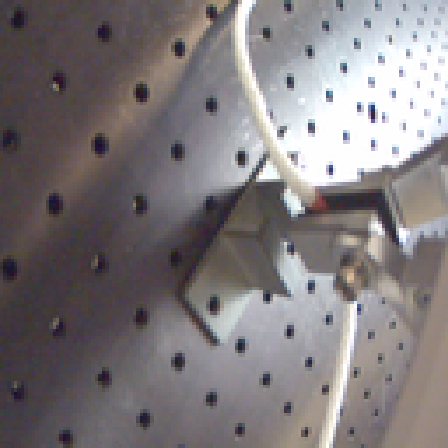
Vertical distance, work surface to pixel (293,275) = 2.9 centimeters
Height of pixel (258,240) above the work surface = 2.7 centimeters
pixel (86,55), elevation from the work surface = 0.0 centimeters
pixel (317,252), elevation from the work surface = 5.5 centimeters
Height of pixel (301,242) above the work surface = 4.9 centimeters
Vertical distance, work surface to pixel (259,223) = 2.4 centimeters
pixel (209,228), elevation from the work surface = 0.0 centimeters
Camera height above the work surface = 14.0 centimeters
